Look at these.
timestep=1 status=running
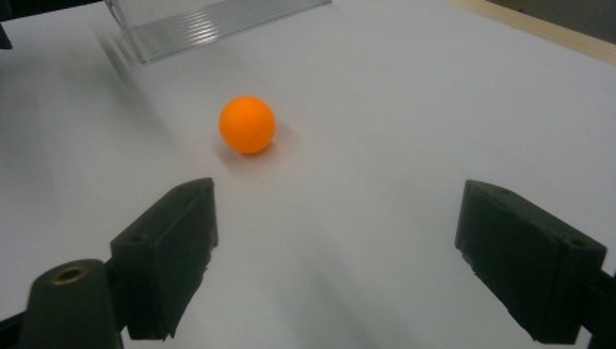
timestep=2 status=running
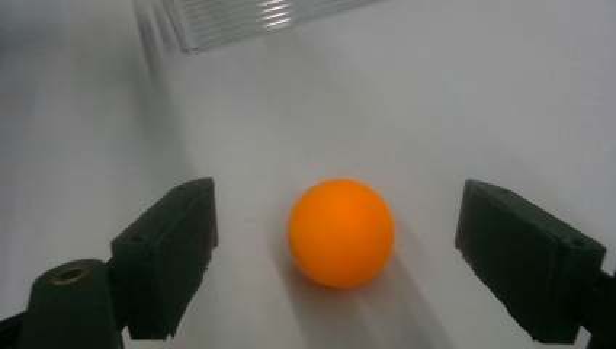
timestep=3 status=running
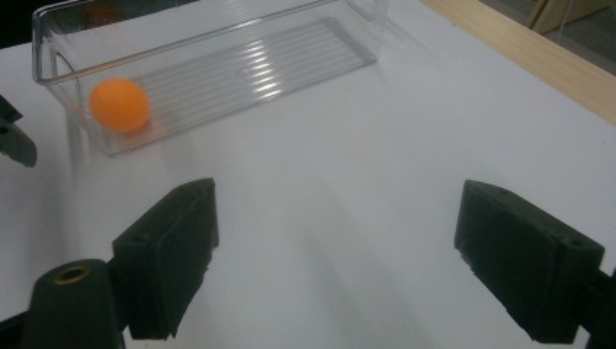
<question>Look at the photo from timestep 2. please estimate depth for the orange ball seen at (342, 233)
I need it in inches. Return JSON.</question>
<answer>{"result_in": 4.2}</answer>
